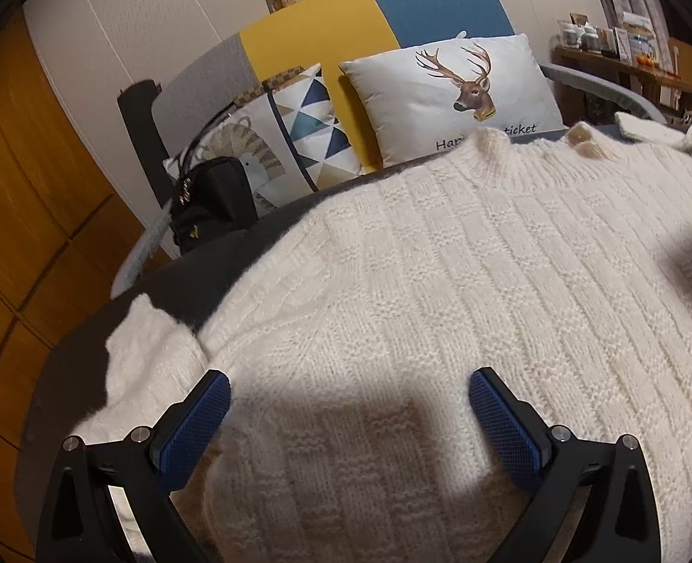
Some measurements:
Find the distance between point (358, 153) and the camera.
698 mm
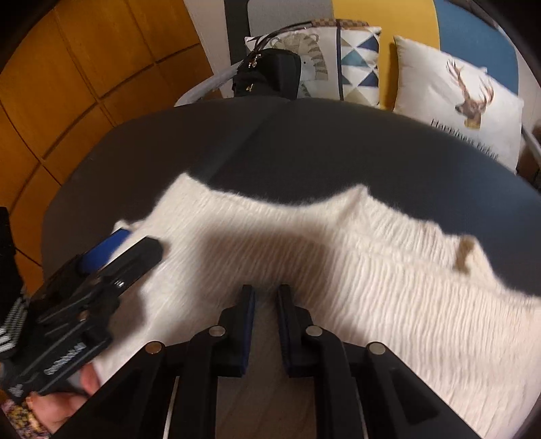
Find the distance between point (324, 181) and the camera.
187 mm
